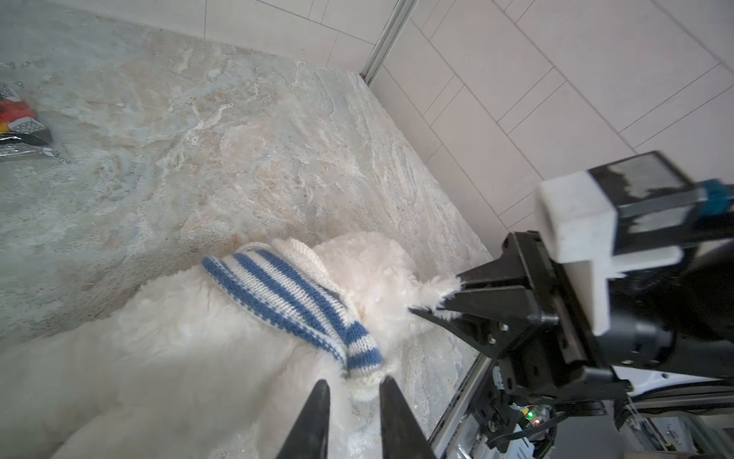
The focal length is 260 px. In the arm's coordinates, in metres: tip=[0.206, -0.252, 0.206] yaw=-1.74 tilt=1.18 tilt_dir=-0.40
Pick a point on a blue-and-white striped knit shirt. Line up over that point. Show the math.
Blue-and-white striped knit shirt: pixel (293, 302)
Where the gripper would land: (242, 431)
Offset right in the image ~ -0.013 m (measured in the arm's xy plane; from this camera angle, the point appears right of the landing spot)
Offset up in the image ~ 0.048 m
Image right, in the arm's axes = (cos(yaw), sin(yaw)) = (cos(-1.74), sin(-1.74)) = (-0.168, -0.986)
Image up, in the arm's axes = (-sin(yaw), cos(yaw)) = (0.986, -0.168)
Move = offset right * image right + offset up * image up = -0.013 * (-0.168, -0.986) + 0.048 * (0.986, -0.168) = (0.050, 0.005) m
New position = tip + move = (0.206, -0.252) + (0.050, 0.005) = (0.256, -0.247) m
Length of the move = sqrt(0.050**2 + 0.005**2) = 0.050 m
Already lined up (within 0.02 m)? 0.050 >= 0.02, so no
